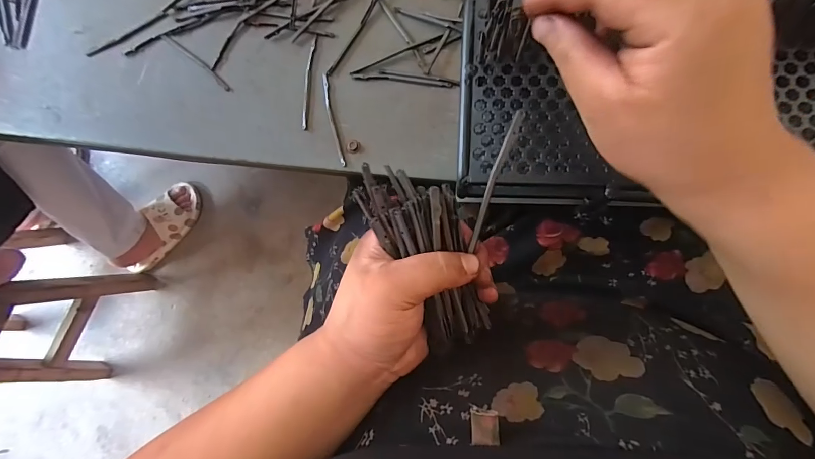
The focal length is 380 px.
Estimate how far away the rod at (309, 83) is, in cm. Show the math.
Opposite edges: (313, 37), (303, 130)
Actual size: about 9.5 cm
Size in the image = sqrt((313 - 303)^2 + (130 - 37)^2) = 94 px
Distance = focal length * actual size / size in the image = 380 * 9.5 / 94 = 38.4 cm
